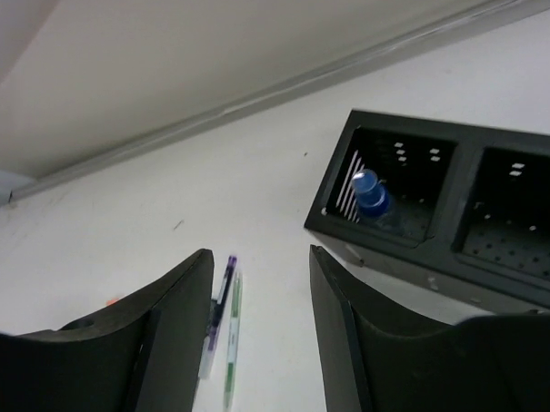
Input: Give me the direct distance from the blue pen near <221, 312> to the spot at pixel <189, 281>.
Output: 13.1 in
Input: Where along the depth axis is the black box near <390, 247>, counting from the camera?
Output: 9.5 in
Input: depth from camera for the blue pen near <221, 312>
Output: 16.6 in
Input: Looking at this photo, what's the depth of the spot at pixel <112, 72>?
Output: 18.9 in
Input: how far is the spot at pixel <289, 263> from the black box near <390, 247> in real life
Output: 7.3 in
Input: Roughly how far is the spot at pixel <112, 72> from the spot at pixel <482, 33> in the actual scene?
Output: 18.2 in
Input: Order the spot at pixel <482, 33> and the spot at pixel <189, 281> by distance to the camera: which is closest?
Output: the spot at pixel <189, 281>
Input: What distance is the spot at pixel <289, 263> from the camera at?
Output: 16.2 in
